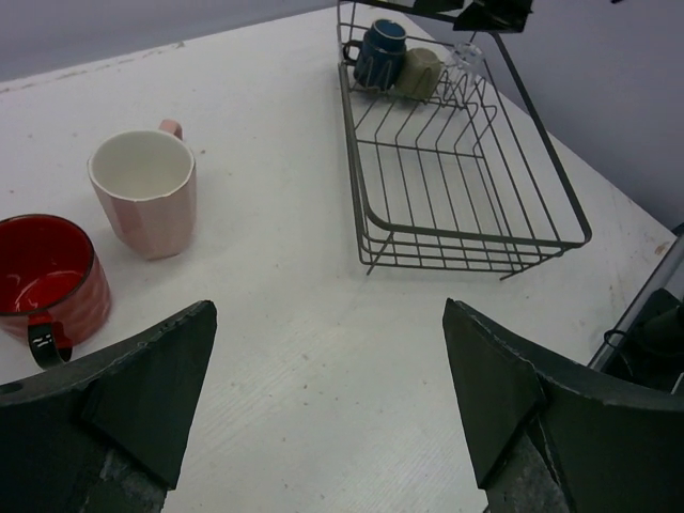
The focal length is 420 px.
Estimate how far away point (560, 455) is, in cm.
7.7
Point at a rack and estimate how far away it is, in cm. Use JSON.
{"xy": [456, 171], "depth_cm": 60.4}
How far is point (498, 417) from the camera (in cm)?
10.2
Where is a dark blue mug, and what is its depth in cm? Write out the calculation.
Pixel: (378, 63)
Edge pixels: (354, 75), (405, 37)
Span in the image = √((405 − 354)² + (75 − 37)²) = 64 px
Real span ≈ 9.1 cm
Distance = focal length × real span ÷ span in the image = 420 × 9.1 ÷ 64 = 59.7 cm
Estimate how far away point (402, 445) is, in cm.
38.8
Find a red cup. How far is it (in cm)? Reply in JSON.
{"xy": [50, 277], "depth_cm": 37.8}
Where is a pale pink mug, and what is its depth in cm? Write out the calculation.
Pixel: (141, 170)
Edge pixels: (130, 132), (171, 255)
Span in the image = √((171 − 130)² + (255 − 132)²) = 130 px
Real span ≈ 11.9 cm
Distance = focal length × real span ÷ span in the image = 420 × 11.9 ÷ 130 = 38.4 cm
